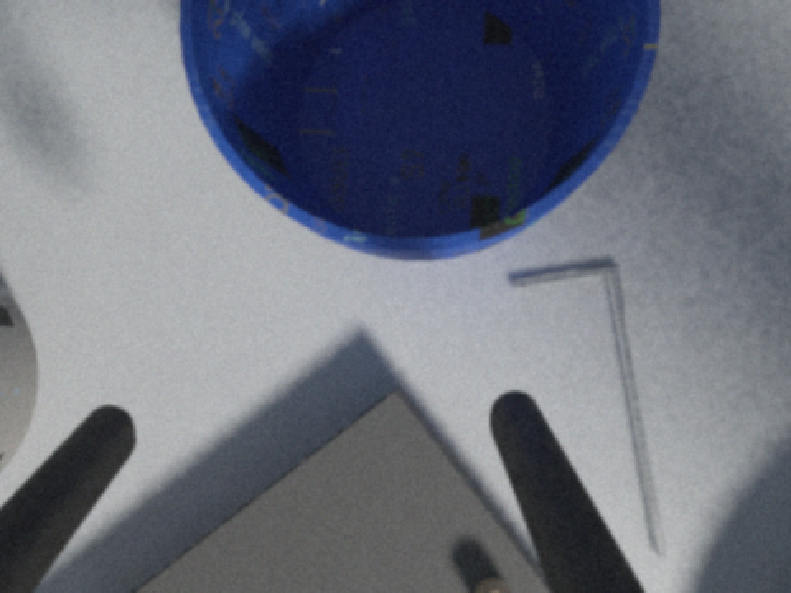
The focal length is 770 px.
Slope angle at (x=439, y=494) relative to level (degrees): 0
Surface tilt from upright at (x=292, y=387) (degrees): 90
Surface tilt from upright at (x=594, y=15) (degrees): 4
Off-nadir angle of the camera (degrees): 4
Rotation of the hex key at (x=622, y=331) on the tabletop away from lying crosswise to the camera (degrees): 81
